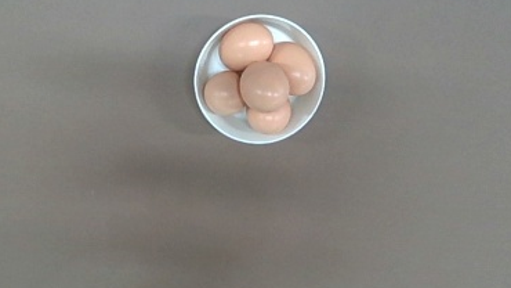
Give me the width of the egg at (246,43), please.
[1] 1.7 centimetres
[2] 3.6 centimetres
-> 2
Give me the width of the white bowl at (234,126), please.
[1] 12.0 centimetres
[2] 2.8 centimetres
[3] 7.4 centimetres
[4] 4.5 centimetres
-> 1
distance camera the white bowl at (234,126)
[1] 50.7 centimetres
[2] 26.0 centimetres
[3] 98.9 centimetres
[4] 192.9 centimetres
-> 1
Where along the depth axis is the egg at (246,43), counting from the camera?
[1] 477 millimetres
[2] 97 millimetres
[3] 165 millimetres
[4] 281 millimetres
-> 1
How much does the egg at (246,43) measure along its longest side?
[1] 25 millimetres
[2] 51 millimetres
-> 2
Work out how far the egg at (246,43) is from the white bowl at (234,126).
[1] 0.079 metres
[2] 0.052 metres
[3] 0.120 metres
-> 1
